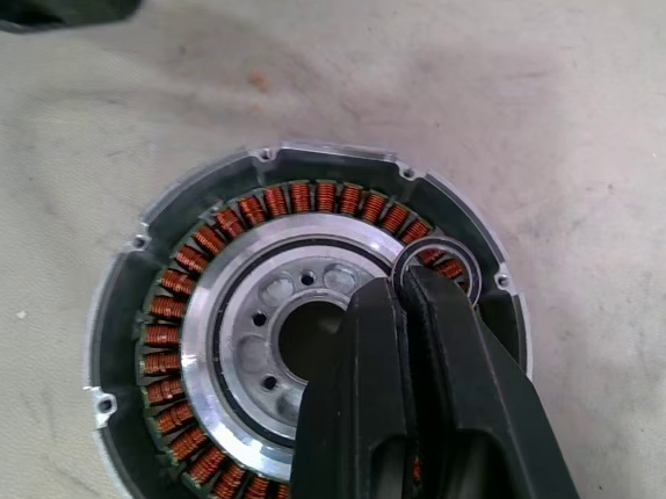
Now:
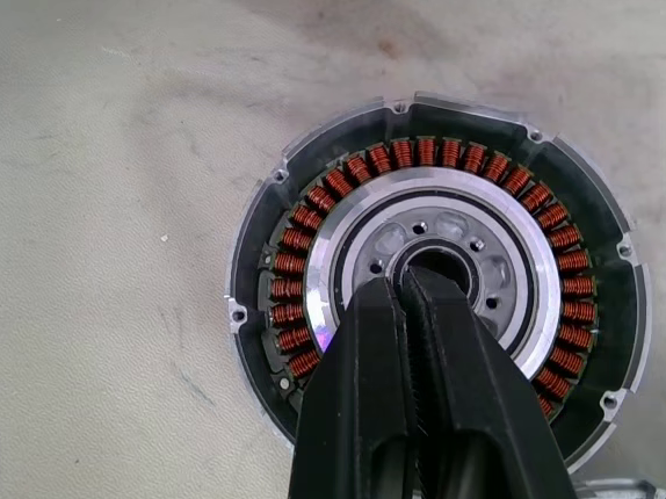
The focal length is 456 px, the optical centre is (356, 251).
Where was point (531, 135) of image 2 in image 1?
[404, 172]
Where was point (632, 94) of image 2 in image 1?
[504, 114]
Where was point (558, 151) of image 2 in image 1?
[431, 186]
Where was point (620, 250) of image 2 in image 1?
[498, 280]
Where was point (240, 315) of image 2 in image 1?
[107, 404]
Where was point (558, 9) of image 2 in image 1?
[427, 33]
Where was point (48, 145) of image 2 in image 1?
out of view
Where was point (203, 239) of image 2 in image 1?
[69, 310]
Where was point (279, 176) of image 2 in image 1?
[139, 243]
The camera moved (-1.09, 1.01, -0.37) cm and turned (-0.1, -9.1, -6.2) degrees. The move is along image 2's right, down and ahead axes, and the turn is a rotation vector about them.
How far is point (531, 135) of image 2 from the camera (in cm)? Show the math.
Match in image 1: (404, 172)
Lens distortion: small
With the camera's turn undone = (404, 172) rotated by (0.1, 9.1, 6.2) degrees = (488, 179)
Parallax in y = 179 - 135 = 44 px
Pixels from centre = 179 - 251 = -72 px
Depth = (focal length * move down - pixels from centre * move ahead) / parallax = (456 * 1.01 - (-72) * (-0.37)) / 44 = (460.56 - 26.64) / 44 = 433.92 / 44 = 9.9 cm
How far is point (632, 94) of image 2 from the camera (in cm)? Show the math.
Match in image 1: (504, 114)
Lens distortion: small
With the camera's turn undone = (504, 114) rotated by (0.1, 9.1, 6.2) degrees = (605, 125)
Parallax in y = 125 - 94 = 31 px
Pixels from centre = 125 - 251 = -126 px
Depth = (focal length * move down - pixels from centre * move ahead) / parallax = (456 * 1.01 - (-126) * (-0.37)) / 31 = (460.56 - 46.62) / 31 = 413.94 / 31 = 13.4 cm
